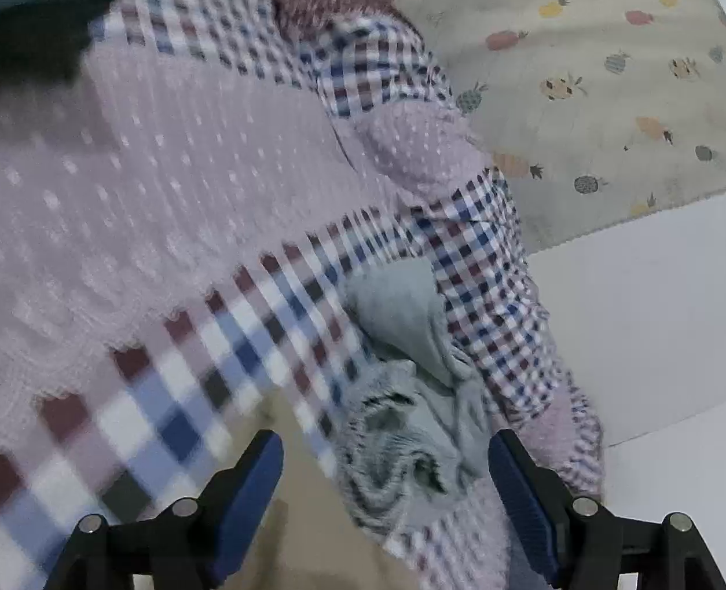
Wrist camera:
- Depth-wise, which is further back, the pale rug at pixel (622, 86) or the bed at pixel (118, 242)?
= pale rug
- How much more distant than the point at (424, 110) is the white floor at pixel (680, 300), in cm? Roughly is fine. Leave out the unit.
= 34
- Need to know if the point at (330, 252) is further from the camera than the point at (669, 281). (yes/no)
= no
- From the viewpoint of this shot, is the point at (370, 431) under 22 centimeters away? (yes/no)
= no
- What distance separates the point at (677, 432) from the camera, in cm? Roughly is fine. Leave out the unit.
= 112
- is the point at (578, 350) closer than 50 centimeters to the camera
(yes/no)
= no
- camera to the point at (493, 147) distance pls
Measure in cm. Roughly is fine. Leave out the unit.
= 106
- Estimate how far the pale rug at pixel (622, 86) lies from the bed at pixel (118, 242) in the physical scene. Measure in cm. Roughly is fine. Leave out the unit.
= 141
